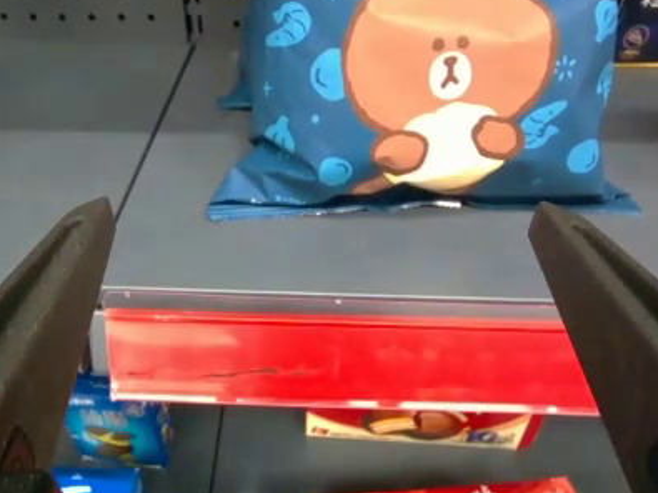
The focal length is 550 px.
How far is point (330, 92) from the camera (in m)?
0.26
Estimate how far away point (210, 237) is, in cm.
26.3
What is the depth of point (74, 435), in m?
0.55
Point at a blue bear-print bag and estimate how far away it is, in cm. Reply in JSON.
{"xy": [428, 42], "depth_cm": 25.8}
